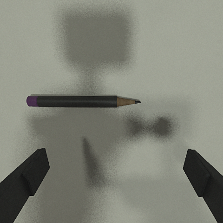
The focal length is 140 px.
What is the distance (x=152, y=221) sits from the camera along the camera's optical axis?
0.606ft

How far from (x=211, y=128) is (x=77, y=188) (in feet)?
0.556

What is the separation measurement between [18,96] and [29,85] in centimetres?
1.7

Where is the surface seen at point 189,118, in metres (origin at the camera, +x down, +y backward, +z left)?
(0.007, -0.138, -0.079)

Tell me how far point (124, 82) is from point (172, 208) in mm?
171

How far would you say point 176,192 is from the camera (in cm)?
16.7

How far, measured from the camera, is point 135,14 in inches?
4.52

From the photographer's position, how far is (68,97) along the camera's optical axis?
0.437 ft

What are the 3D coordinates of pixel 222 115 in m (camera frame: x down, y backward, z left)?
(0.004, -0.134, -0.111)

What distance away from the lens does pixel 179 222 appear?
182 millimetres

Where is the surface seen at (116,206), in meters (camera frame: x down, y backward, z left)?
(0.122, -0.181, -0.007)

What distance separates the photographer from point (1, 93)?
146 millimetres

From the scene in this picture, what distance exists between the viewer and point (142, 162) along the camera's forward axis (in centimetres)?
15.8

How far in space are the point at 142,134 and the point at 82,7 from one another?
12.9 cm

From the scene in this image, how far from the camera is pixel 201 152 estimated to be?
0.487 feet

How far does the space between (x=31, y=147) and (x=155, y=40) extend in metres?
0.170

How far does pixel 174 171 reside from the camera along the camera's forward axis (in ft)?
0.520
